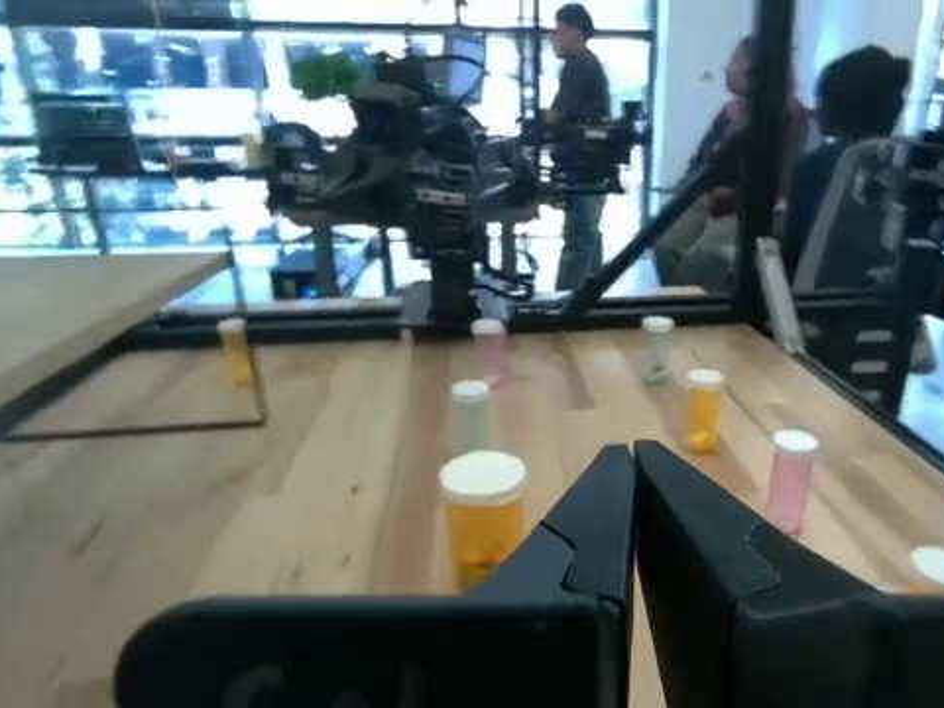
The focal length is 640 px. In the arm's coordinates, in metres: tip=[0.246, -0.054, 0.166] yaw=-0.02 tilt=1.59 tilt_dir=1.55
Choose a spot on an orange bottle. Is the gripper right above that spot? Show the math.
Orange bottle: at (486, 516)
Where the gripper would land: below the picture
Error right in the picture ≈ -0.051 m
Error up in the picture ≈ 0.185 m
Picture right, in the arm's axes = (cos(yaw), sin(yaw)) = (cos(-0.02), sin(-0.02)) = (1.000, -0.020)
Picture up, in the arm's axes = (-sin(yaw), cos(yaw)) = (0.020, 1.000)
Move = error right · picture right + error up · picture up = -0.051 · (1.000, -0.020) + 0.185 · (0.020, 1.000) = (-0.047, 0.186) m
Target = tip + move = (0.246, -0.054) + (-0.047, 0.186) = (0.199, 0.132) m
Length of the move = √((-0.047)² + 0.186²) = 0.192 m
Lined up (within 0.02 m)? 0.192 ≥ 0.02, so no
